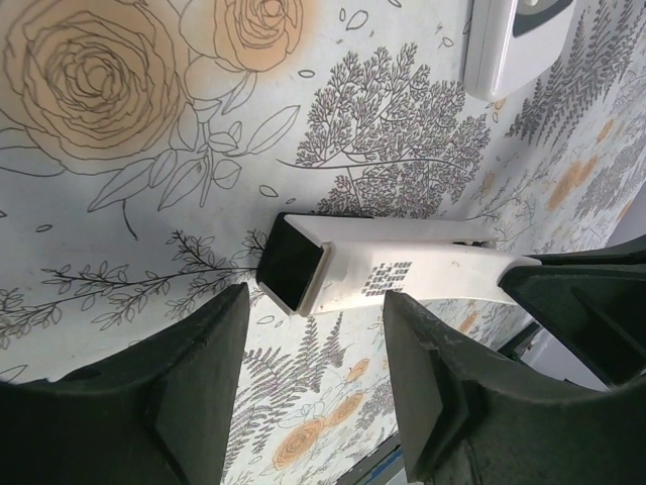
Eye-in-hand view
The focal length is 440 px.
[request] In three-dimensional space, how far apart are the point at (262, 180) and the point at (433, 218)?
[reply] 0.120 m.
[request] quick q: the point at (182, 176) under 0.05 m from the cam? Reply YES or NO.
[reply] NO.
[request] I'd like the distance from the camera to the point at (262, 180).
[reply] 0.135 m.
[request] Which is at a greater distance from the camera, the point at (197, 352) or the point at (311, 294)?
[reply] The point at (311, 294).
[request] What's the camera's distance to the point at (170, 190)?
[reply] 0.115 m.
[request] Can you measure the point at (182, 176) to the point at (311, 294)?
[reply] 0.055 m.
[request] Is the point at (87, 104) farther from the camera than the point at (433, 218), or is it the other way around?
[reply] The point at (433, 218).
